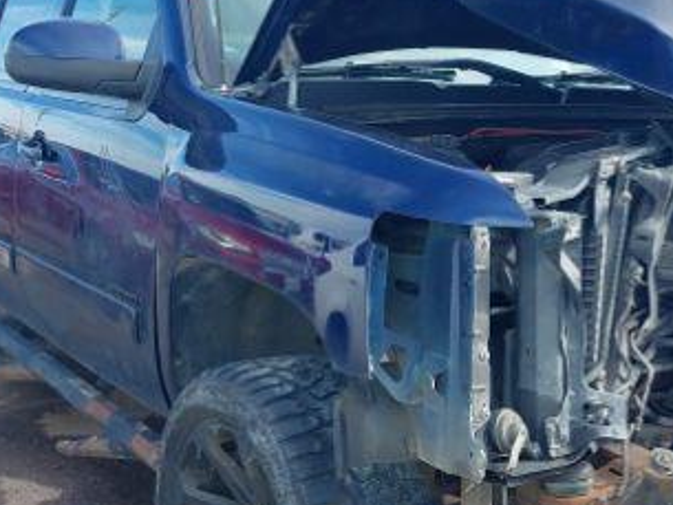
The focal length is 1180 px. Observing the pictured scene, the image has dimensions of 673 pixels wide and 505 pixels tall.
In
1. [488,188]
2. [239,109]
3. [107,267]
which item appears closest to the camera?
[488,188]

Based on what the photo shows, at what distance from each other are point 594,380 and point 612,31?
810mm

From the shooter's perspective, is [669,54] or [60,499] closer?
[669,54]

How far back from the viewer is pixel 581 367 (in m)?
2.49

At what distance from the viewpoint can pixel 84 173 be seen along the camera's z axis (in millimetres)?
3732

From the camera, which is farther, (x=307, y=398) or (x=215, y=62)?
(x=215, y=62)

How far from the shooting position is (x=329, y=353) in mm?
2566

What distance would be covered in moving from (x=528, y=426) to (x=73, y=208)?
1.91m

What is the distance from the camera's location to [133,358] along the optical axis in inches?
142

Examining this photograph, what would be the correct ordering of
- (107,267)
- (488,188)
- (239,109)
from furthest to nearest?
(107,267) → (239,109) → (488,188)

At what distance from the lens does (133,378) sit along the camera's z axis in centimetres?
369

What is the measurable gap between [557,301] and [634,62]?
0.65 meters

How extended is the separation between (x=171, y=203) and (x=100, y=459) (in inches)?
79.6

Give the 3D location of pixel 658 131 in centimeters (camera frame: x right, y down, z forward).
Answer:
(82, -31, 296)

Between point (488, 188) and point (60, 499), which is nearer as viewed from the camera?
point (488, 188)

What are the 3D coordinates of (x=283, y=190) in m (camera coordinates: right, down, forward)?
(-0.12, -0.14, 2.75)

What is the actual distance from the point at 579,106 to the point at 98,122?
1470 mm

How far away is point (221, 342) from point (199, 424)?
15.8 inches

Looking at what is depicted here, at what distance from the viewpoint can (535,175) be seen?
2.67 metres

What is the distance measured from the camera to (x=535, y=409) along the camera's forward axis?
8.04 ft

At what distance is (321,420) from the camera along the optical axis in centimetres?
273

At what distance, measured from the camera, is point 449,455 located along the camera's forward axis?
2.37 metres

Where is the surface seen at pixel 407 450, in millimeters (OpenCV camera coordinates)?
(152, 428, 2526)
